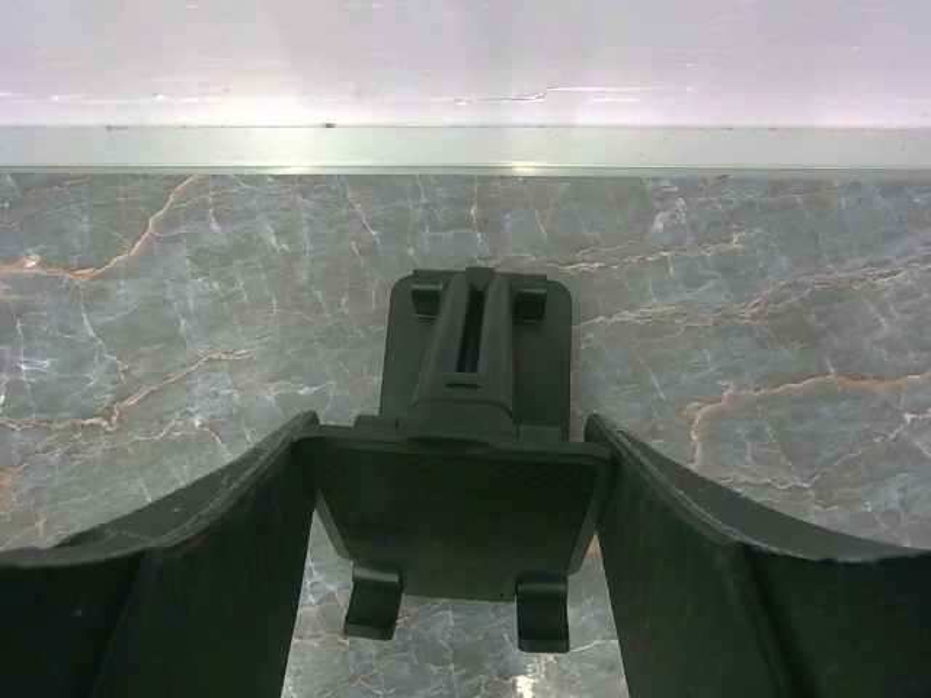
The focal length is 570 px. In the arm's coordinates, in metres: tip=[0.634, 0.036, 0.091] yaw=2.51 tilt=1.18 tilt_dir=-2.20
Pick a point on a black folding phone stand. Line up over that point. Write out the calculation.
Black folding phone stand: at (463, 480)
Going straight down, the gripper lands at: (455, 429)
Error right in the picture ≈ 0.002 m
Error up in the picture ≈ -0.015 m
Picture right, in the arm's axes = (cos(yaw), sin(yaw)) = (cos(2.51), sin(2.51)) = (-0.807, 0.590)
Picture up, in the arm's axes = (-sin(yaw), cos(yaw)) = (-0.590, -0.807)
Move = error right × picture right + error up × picture up = 0.002 × (-0.807, 0.590) + (-0.015) × (-0.590, -0.807) = (0.007, 0.013) m
Target = tip + move = (0.634, 0.036) + (0.007, 0.013) = (0.641, 0.049) m
Distance to move = √(0.007² + 0.013²) = 0.015 m
Lined up already (within 0.02 m)? 0.015 < 0.02, so yes
